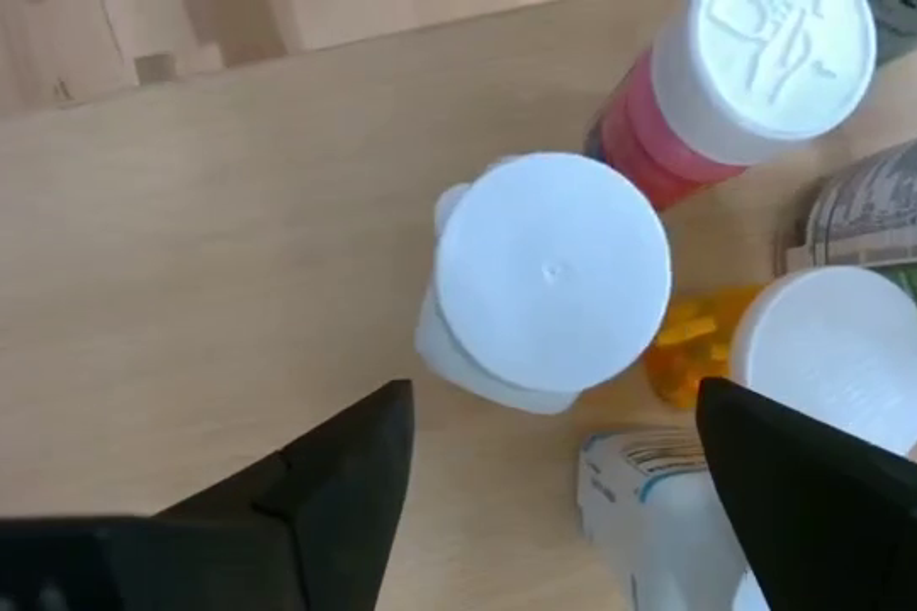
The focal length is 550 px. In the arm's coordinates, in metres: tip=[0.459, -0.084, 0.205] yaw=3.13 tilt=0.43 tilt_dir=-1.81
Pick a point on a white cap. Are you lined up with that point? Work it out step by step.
White cap: at (551, 279)
Where the gripper would land: (567, 400)
Offset right in the picture ≈ -0.007 m
Offset up in the picture ≈ 0.022 m
Picture right, in the arm's axes = (cos(yaw), sin(yaw)) = (cos(3.13), sin(3.13)) = (-1.000, 0.012)
Picture up, in the arm's axes = (-sin(yaw), cos(yaw)) = (-0.012, -1.000)
Move = offset right · picture right + offset up · picture up = -0.007 · (-1.000, 0.012) + 0.022 · (-0.012, -1.000) = (0.007, -0.022) m
New position = tip + move = (0.459, -0.084) + (0.007, -0.022) = (0.466, -0.106) m
Length of the move = √(0.007² + (-0.022)²) = 0.023 m
Lined up (within 0.02 m)? 0.023 ≥ 0.02, so no
